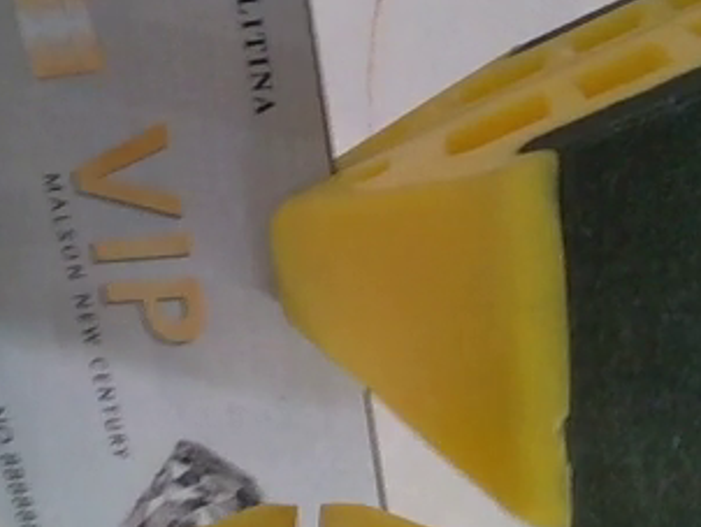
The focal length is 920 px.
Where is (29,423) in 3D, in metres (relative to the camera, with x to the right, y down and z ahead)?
(-0.046, 0.023, 0.129)

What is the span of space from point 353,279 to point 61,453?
61mm

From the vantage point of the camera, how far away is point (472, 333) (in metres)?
0.082

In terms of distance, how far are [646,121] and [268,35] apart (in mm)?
43

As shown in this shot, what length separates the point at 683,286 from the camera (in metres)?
0.073

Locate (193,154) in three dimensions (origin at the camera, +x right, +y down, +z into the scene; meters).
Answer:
(-0.018, -0.013, 0.104)

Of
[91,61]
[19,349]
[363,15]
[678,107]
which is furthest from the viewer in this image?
[363,15]

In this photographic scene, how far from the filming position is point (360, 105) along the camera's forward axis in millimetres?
233

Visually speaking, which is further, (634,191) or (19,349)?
(19,349)

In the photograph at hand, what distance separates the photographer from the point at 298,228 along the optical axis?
9.9cm

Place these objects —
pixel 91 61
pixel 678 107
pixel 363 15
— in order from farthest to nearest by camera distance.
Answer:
1. pixel 363 15
2. pixel 91 61
3. pixel 678 107

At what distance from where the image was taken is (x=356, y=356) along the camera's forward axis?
0.322 ft

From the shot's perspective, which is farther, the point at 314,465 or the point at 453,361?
the point at 314,465

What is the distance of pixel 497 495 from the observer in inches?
3.41

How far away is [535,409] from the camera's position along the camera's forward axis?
3.13 inches

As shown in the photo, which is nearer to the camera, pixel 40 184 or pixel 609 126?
pixel 609 126

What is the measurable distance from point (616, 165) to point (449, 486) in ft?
0.773

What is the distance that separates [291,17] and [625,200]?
4.1 cm

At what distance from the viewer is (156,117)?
10.3 cm

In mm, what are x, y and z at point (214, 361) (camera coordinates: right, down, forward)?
(-17, 12, 116)

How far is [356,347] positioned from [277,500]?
0.036 m

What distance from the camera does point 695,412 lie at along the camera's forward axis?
0.077m
